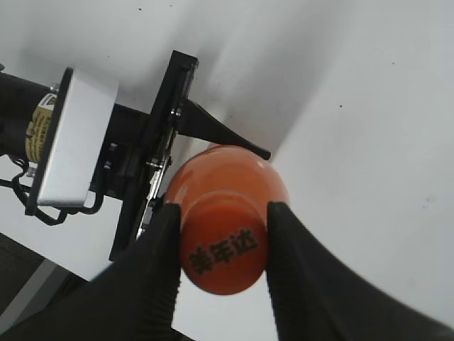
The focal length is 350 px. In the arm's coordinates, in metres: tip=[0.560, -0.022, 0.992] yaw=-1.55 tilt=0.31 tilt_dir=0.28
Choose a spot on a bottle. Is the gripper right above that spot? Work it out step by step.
Bottle: at (230, 266)
Where the gripper would land: (225, 230)
Gap right in the picture ≈ 0.003 m
Gap up in the picture ≈ -0.007 m
Picture right, in the arm's axes = (cos(yaw), sin(yaw)) = (cos(-1.55), sin(-1.55)) = (0.021, -1.000)
Picture up, in the arm's axes = (-sin(yaw), cos(yaw)) = (1.000, 0.021)
Move = gap right × picture right + gap up × picture up = 0.003 × (0.021, -1.000) + (-0.007) × (1.000, 0.021) = (-0.007, -0.003) m
New position = tip + move = (0.560, -0.022) + (-0.007, -0.003) = (0.553, -0.025) m
Length of the move = √((-0.007)² + (-0.003)²) = 0.008 m
Lined up (within 0.02 m)? 0.008 < 0.02, so yes
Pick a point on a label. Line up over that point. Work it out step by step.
Label: at (37, 131)
Where the gripper would land: (225, 230)
Gap right in the picture ≈ -0.129 m
Gap up in the picture ≈ 0.029 m
Picture right, in the arm's axes = (cos(yaw), sin(yaw)) = (cos(-1.55), sin(-1.55)) = (0.021, -1.000)
Picture up, in the arm's axes = (-sin(yaw), cos(yaw)) = (1.000, 0.021)
Move = gap right × picture right + gap up × picture up = -0.129 × (0.021, -1.000) + 0.029 × (1.000, 0.021) = (0.026, 0.130) m
New position = tip + move = (0.560, -0.022) + (0.026, 0.130) = (0.586, 0.108) m
Length of the move = √(0.026² + 0.130²) = 0.133 m
Lined up to begin with (within 0.02 m)? 0.133 ≥ 0.02, so no
